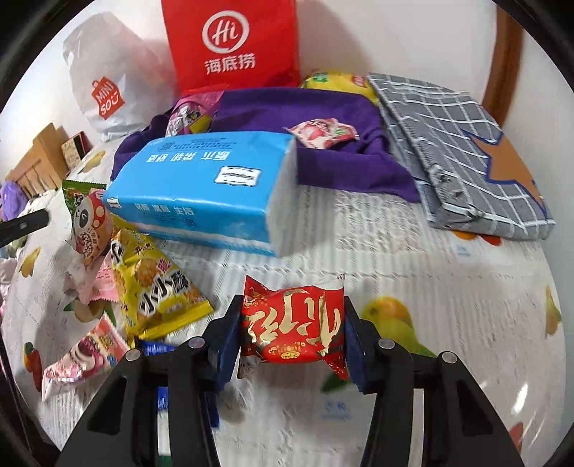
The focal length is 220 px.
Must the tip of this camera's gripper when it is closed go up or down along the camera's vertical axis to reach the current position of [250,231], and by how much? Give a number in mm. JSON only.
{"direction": "up", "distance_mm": 45}

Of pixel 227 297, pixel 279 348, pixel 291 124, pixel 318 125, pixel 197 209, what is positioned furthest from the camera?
pixel 291 124

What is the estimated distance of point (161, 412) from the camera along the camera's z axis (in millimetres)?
92

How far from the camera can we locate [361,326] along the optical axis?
0.283 feet

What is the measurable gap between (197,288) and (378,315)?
0.419 ft

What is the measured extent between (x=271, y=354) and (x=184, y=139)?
174mm

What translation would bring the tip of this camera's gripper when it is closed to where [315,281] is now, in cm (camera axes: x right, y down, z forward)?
(1.5, -1.1, 2.1)

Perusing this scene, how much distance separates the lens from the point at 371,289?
14.5cm

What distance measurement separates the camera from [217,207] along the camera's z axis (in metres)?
0.12

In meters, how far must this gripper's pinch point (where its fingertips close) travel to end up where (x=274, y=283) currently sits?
0.03

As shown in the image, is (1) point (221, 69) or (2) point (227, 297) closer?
(2) point (227, 297)

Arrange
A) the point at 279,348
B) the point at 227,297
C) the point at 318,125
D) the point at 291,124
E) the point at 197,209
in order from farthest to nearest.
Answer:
the point at 291,124 → the point at 318,125 → the point at 227,297 → the point at 197,209 → the point at 279,348

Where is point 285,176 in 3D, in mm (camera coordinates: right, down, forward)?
(-4, -46, 144)

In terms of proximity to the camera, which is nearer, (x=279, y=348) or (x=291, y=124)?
(x=279, y=348)

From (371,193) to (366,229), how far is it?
0.05 m

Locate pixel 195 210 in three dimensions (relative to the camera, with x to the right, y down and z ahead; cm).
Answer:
(-5.9, -2.1, 12.5)

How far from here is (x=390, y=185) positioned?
0.19 m

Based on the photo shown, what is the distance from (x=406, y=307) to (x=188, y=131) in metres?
0.30

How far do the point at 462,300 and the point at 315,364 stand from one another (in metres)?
0.13

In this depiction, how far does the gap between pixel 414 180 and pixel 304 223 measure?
12.4 centimetres

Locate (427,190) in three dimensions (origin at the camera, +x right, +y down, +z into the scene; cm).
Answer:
(13.5, -5.3, 18.5)

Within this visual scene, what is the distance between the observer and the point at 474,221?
14.8 centimetres

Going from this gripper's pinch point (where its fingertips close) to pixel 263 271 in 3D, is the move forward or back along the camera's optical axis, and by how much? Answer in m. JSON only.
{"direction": "forward", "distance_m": 0.027}

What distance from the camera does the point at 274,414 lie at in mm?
99

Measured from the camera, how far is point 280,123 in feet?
0.93

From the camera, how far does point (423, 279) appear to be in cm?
14.7

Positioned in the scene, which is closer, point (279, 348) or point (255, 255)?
point (279, 348)
